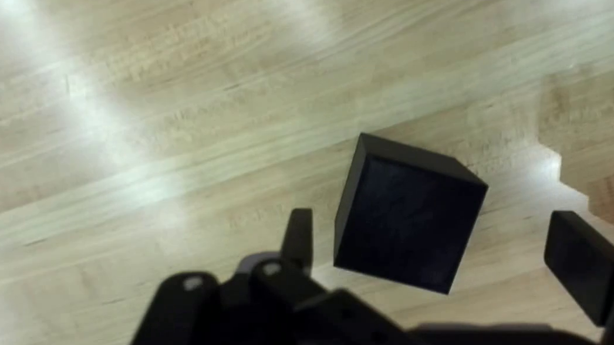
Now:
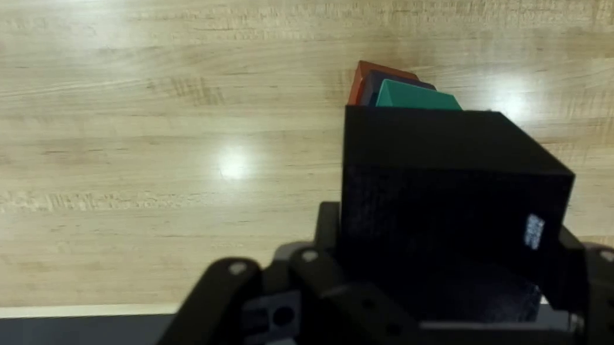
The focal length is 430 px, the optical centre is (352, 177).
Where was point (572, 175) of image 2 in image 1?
moved
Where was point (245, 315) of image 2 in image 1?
on the gripper
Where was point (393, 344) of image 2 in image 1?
on the gripper
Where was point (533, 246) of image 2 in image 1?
moved
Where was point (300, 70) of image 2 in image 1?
[557, 190]
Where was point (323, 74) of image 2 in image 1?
[587, 188]
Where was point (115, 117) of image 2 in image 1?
hidden
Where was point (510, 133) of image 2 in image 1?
moved
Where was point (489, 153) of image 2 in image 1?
moved
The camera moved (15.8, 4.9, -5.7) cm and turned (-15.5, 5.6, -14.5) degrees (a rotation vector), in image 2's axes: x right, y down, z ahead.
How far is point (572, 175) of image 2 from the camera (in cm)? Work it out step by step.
In image 1: it moved, so can't triangulate
Estimated depth: about 11.9 cm
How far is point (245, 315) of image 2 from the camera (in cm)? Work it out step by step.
In image 1: it moves with the camera, so can't triangulate
Estimated depth: about 10.5 cm
